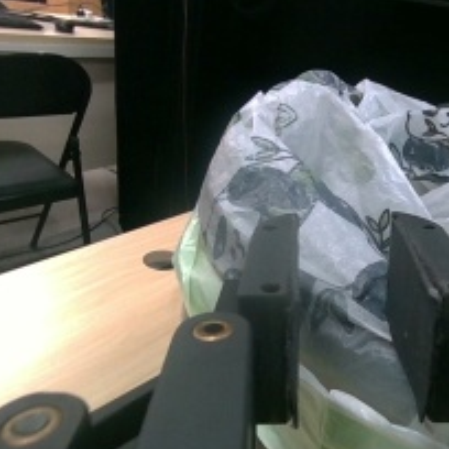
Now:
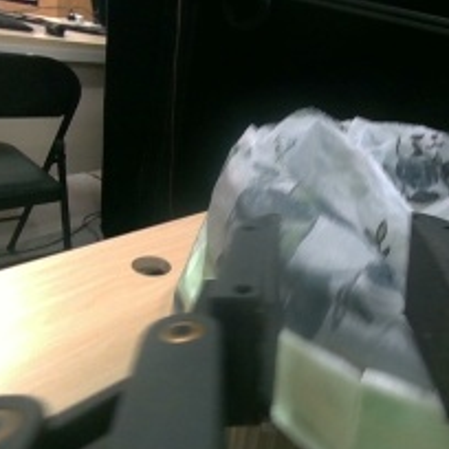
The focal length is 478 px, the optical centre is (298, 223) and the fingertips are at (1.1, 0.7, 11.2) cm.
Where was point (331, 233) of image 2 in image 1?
[331, 220]
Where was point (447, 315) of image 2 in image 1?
[422, 314]
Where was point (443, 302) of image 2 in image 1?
[418, 301]
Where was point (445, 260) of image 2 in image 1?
[420, 259]
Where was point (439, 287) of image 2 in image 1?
[415, 285]
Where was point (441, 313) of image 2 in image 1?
[416, 312]
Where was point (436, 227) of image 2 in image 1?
[416, 227]
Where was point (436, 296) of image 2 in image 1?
[413, 294]
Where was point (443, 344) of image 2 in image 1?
[418, 343]
